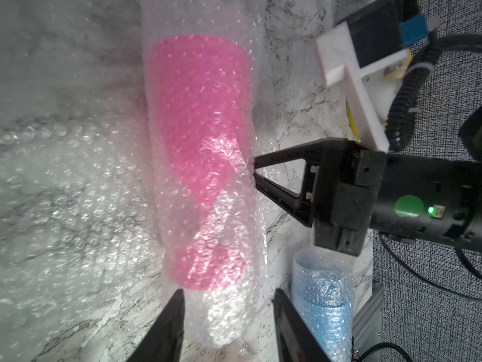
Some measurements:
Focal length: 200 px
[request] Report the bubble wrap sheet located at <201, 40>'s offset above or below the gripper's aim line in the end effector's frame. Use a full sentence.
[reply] The up/down move of the end effector in its own frame that lines it up with the bubble wrap sheet located at <201, 40> is 108 millimetres up.
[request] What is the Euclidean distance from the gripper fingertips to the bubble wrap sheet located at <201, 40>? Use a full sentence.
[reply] Right now, the bubble wrap sheet located at <201, 40> is 151 millimetres from the gripper tips.
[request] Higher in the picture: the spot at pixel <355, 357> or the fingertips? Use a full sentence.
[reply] The fingertips are higher in the picture.
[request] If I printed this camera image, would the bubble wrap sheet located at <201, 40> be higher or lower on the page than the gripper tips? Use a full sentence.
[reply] In the camera image, the bubble wrap sheet located at <201, 40> appears higher than the gripper tips.
